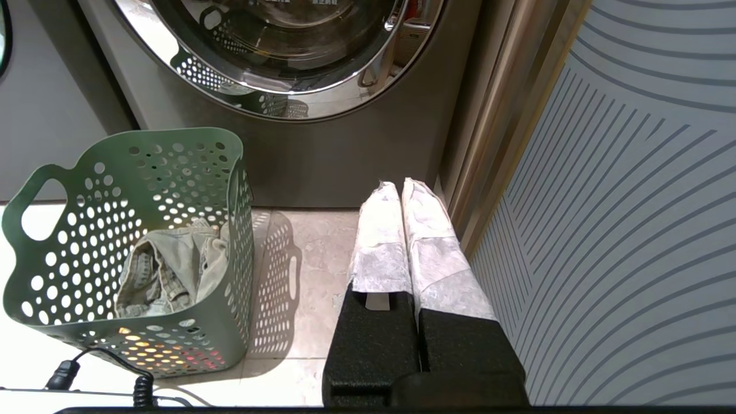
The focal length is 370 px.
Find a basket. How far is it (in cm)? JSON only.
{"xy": [173, 167], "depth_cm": 71.9}
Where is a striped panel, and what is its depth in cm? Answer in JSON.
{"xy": [633, 201], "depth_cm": 28.6}
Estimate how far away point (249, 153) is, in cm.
70.9
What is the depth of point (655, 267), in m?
0.27
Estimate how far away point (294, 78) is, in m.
0.62
